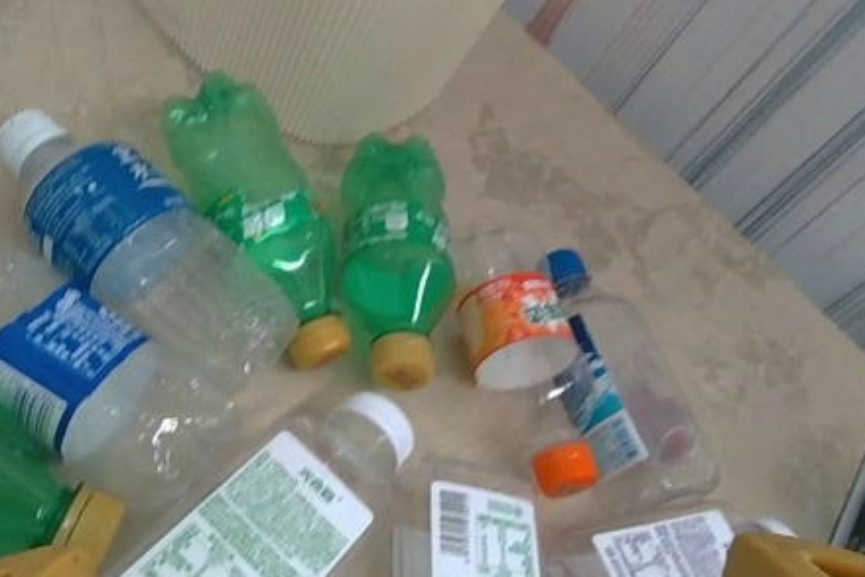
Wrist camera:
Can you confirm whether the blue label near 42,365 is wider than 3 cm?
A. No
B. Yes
B

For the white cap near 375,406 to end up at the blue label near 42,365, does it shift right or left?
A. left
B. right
A

